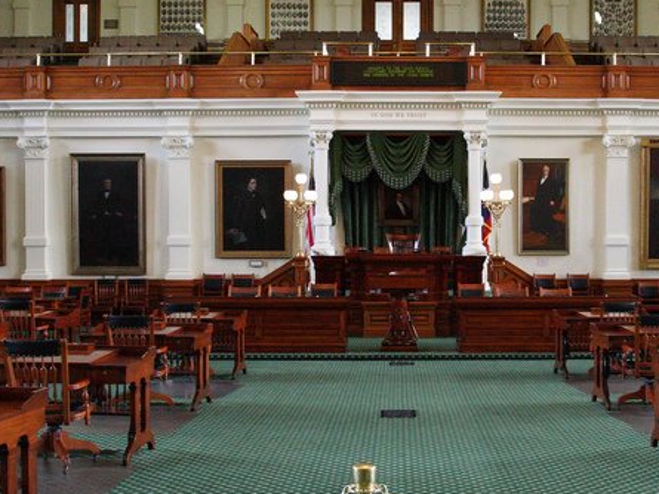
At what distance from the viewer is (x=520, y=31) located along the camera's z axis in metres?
22.3

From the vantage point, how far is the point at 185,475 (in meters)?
6.74

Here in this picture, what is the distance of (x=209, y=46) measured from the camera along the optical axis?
71.0ft

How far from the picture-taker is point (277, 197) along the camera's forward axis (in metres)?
18.4

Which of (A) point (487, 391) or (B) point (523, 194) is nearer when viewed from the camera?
(A) point (487, 391)

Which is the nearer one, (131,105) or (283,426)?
(283,426)

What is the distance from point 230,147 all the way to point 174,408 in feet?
32.3

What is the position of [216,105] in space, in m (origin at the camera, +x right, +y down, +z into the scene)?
(-2.33, -2.95, 18.14)

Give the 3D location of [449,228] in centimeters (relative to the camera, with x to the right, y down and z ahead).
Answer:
(259, -40, 1831)

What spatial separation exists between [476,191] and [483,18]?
769 cm

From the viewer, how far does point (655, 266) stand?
17542 millimetres

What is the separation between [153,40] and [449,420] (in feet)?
49.1

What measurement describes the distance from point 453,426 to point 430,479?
185 cm

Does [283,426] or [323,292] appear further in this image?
[323,292]

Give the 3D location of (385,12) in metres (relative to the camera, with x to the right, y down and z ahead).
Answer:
(1.51, -6.27, 22.82)

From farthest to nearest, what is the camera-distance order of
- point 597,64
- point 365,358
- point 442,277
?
1. point 597,64
2. point 442,277
3. point 365,358

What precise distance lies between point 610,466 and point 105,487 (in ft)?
12.8

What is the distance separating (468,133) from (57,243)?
9.03m

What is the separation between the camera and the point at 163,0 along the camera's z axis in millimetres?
23289

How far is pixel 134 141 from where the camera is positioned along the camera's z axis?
18.5 metres

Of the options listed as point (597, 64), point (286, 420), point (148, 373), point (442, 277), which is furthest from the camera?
point (597, 64)

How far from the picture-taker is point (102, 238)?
18.7 metres

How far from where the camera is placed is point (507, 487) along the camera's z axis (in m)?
6.17
